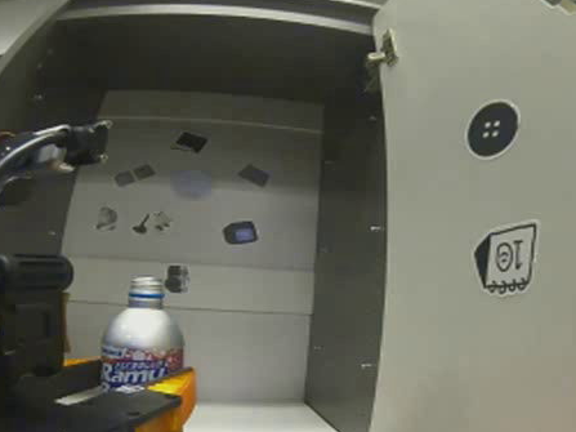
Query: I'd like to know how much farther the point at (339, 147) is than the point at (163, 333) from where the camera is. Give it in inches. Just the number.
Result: 10.1
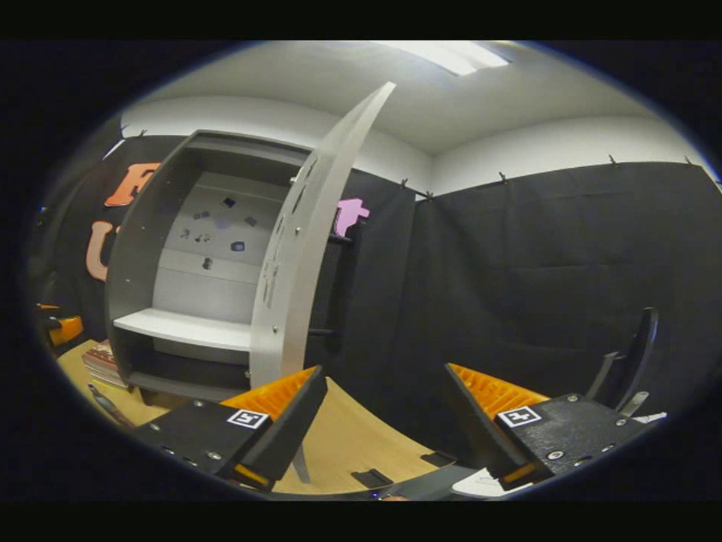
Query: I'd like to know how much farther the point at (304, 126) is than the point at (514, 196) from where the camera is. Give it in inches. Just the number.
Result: 28.9
